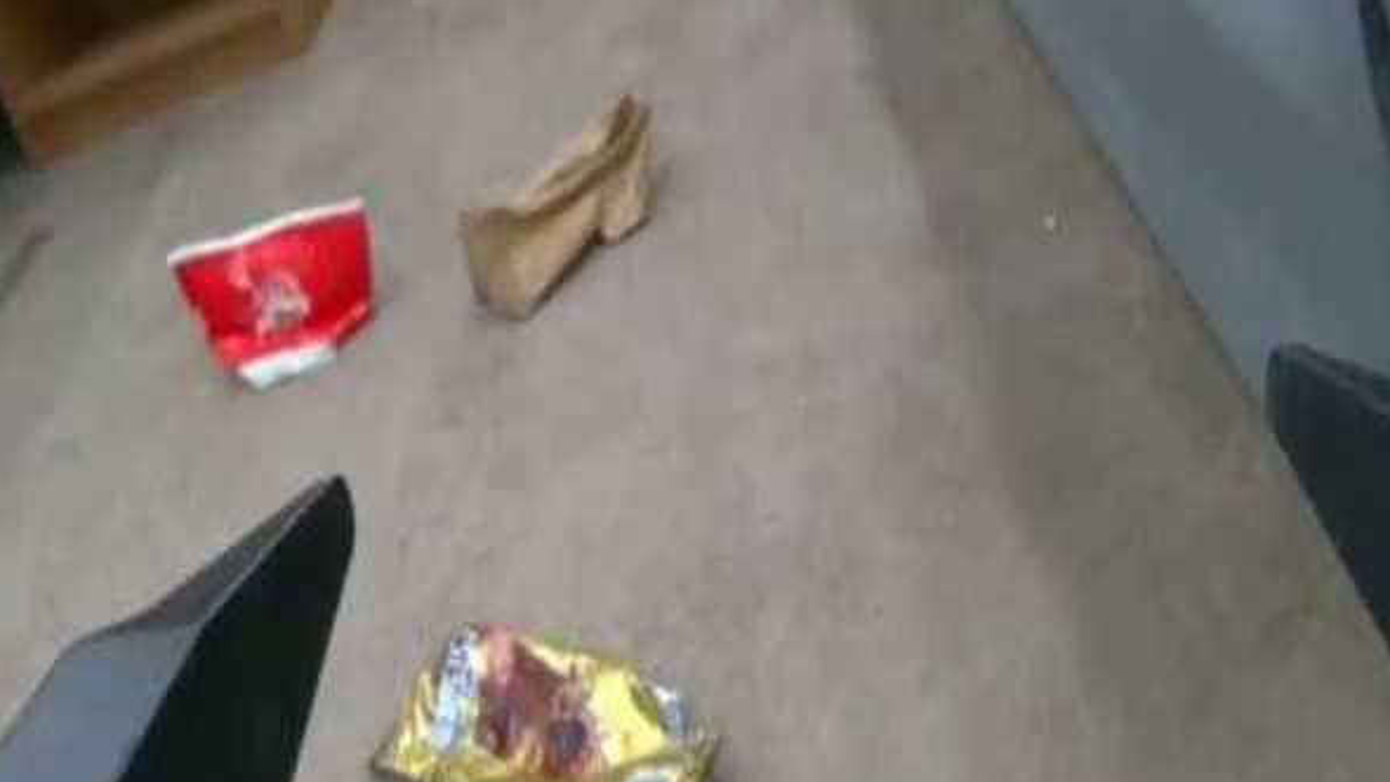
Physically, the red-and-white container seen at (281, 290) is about 141 millimetres in length.
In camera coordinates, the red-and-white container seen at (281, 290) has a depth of 939 millimetres.
